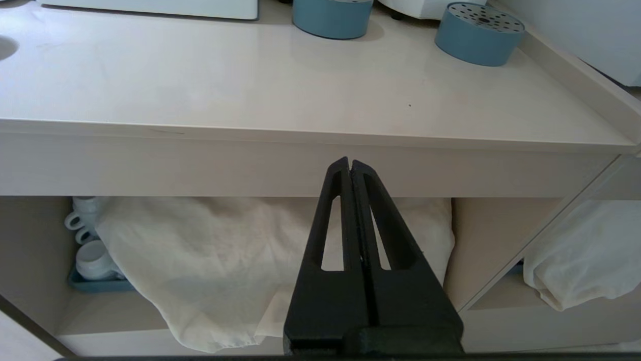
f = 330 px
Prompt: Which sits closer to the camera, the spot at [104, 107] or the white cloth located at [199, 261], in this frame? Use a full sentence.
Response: Of the spot at [104, 107] and the white cloth located at [199, 261], nearest the camera position is the spot at [104, 107].

